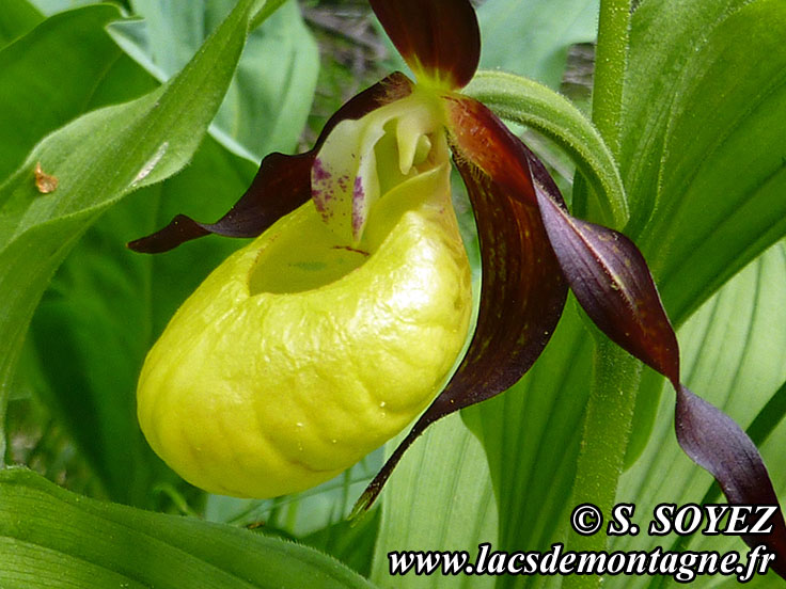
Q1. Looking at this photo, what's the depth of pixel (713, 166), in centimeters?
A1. 12.5 centimeters

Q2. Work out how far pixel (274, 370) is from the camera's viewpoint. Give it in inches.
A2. 4.4 inches

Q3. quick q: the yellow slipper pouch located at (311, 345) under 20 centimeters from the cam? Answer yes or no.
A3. yes

